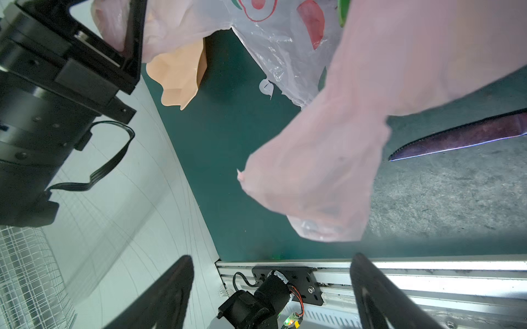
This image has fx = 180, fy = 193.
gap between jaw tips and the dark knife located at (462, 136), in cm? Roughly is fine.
roughly 23 centimetres
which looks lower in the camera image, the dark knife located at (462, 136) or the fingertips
the fingertips
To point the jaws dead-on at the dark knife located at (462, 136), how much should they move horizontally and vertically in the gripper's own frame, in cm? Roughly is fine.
20 centimetres to the right; 2 centimetres up
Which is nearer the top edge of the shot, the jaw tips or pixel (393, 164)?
pixel (393, 164)
